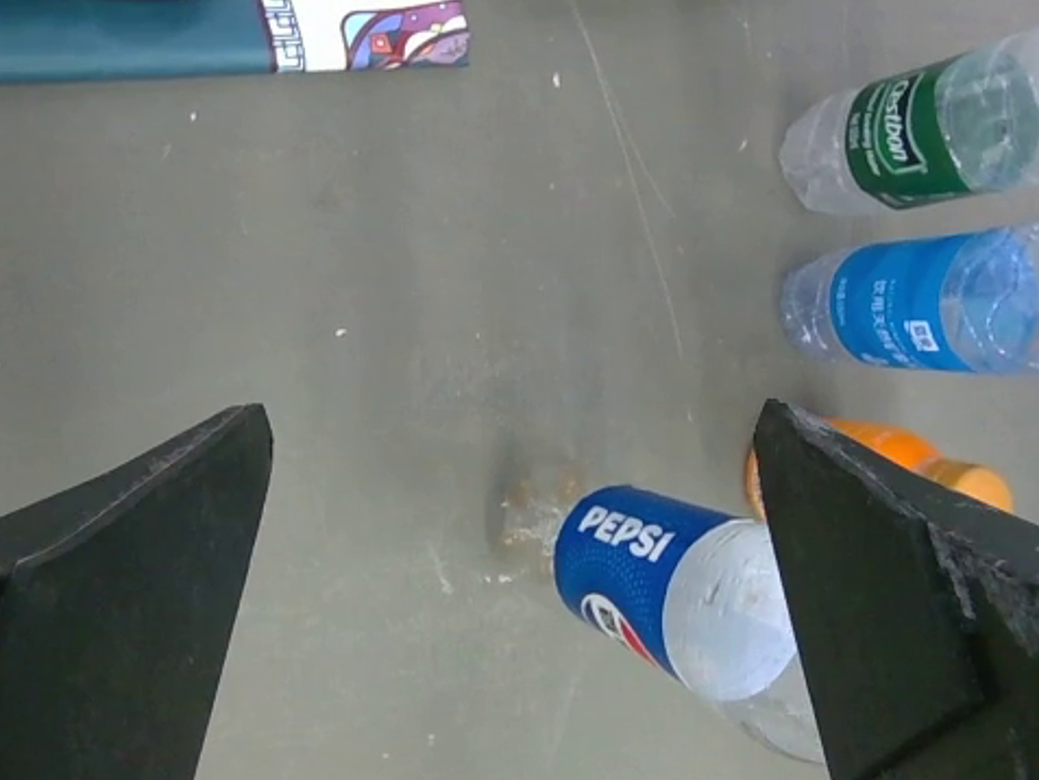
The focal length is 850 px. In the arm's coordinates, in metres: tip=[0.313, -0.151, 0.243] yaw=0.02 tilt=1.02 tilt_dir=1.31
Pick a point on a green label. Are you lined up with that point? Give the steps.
Green label: pixel (896, 147)
Where the gripper would land if it went straight down: (292, 405)
Offset right in the image ≈ 0.252 m
Offset up in the image ≈ 0.116 m
Image right, in the arm's axes = (cos(yaw), sin(yaw)) = (cos(0.02), sin(0.02)) = (1.000, 0.020)
Image up, in the arm's axes = (-sin(yaw), cos(yaw)) = (-0.020, 1.000)
Move = offset right * image right + offset up * image up = 0.252 * (1.000, 0.020) + 0.116 * (-0.020, 1.000) = (0.250, 0.121) m
New position = tip + move = (0.313, -0.151) + (0.250, 0.121) = (0.563, -0.030) m
Distance to move = sqrt(0.250^2 + 0.121^2) = 0.278 m
Lined up (within 0.02 m)? 0.278 >= 0.02, so no
